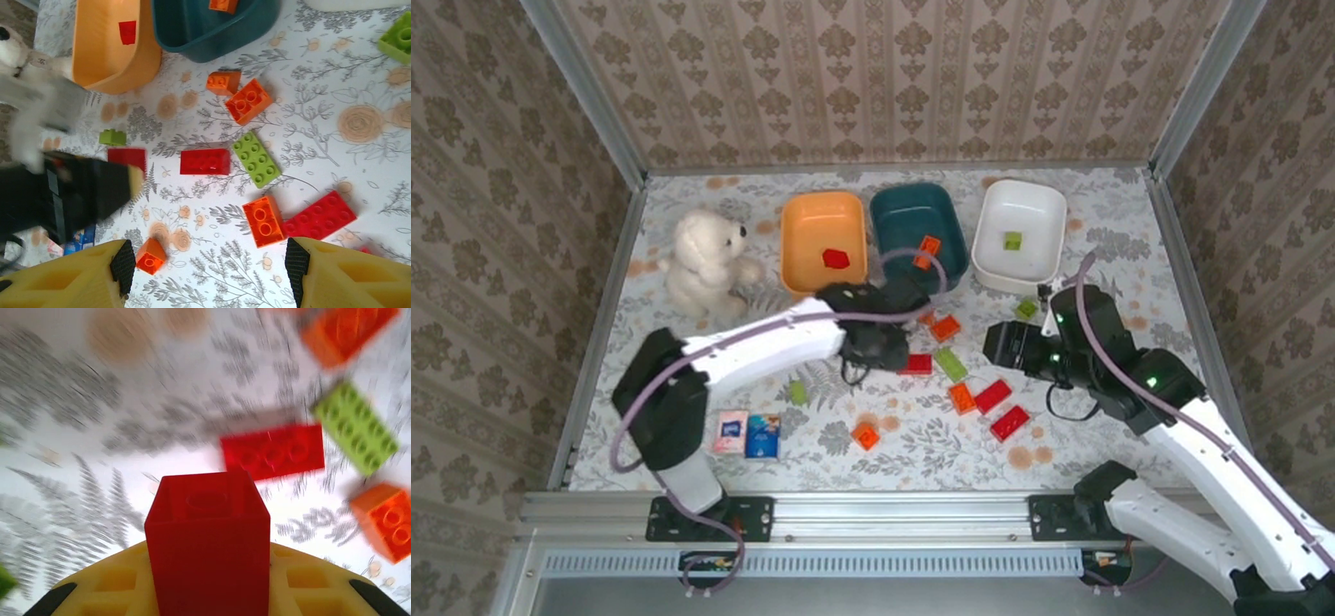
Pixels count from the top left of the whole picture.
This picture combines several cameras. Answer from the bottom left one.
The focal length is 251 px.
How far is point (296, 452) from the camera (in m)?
0.157
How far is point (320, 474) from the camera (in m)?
0.184
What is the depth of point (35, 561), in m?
0.176
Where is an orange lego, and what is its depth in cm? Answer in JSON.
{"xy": [384, 519], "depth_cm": 17.1}
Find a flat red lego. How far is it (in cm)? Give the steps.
Location: (273, 450)
Endpoints: (224, 463), (322, 444)
Apparent size = √((322 - 224)² + (463 - 444)²) = 100 px
Physical size ≈ 6.3 cm
Distance = focal length · physical size / apparent size = 251 · 6.3 / 100 = 15.8 cm
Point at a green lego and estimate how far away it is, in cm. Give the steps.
Location: (356, 426)
Endpoints: (336, 443), (375, 412)
Apparent size = √((375 - 336)² + (443 - 412)²) = 50 px
Physical size ≈ 3.3 cm
Distance = focal length · physical size / apparent size = 251 · 3.3 / 50 = 16.6 cm
